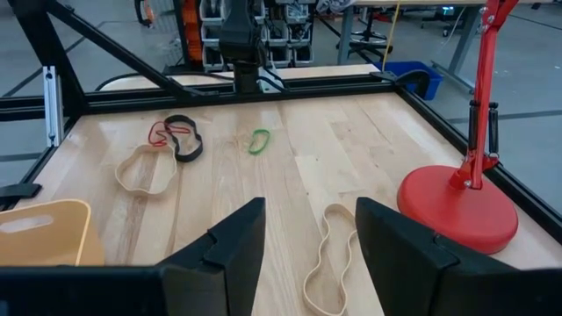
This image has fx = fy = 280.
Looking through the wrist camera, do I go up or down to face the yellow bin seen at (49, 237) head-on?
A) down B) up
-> A)
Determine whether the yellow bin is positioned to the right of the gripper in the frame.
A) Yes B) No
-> B)
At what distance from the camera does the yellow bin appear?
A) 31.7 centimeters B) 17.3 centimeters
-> A)
